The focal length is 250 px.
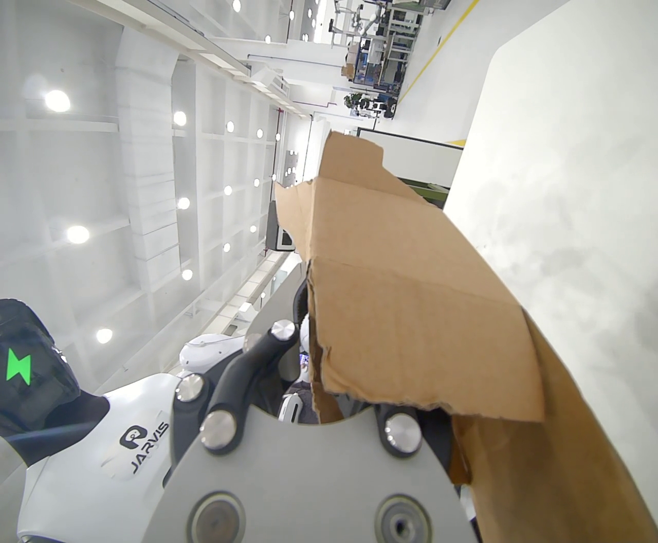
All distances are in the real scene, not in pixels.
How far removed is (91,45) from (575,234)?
5.22 metres

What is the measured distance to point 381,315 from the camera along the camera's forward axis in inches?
2.97

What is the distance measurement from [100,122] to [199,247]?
2.71 meters

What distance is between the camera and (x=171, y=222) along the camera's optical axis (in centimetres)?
470.6

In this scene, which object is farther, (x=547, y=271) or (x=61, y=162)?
(x=61, y=162)

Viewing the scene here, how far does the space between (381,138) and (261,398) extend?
70.44 inches

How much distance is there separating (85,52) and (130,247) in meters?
2.90

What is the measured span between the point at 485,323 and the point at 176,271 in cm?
573.2

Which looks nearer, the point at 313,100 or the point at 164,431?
the point at 164,431

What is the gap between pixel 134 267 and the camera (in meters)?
4.39

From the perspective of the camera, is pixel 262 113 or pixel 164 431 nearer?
pixel 164 431

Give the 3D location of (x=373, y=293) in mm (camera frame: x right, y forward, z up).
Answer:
(18, 80, -12)

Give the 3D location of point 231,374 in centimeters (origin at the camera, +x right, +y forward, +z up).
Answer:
(-2.6, 7.1, -3.4)

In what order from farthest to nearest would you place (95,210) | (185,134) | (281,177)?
(281,177) → (185,134) → (95,210)

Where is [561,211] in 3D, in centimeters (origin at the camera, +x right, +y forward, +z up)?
(26.6, 24.6, 5.0)

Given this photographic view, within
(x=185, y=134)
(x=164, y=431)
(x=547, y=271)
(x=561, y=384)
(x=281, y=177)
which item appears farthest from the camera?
(x=281, y=177)

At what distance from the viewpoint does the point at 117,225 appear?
3.93 m

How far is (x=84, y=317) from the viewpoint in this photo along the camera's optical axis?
145.60 inches

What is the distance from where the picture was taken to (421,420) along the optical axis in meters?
0.06

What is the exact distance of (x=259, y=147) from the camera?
6915 mm

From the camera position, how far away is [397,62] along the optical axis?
183.65 inches

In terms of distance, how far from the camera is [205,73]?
4640mm

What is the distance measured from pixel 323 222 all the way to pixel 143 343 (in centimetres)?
572.3
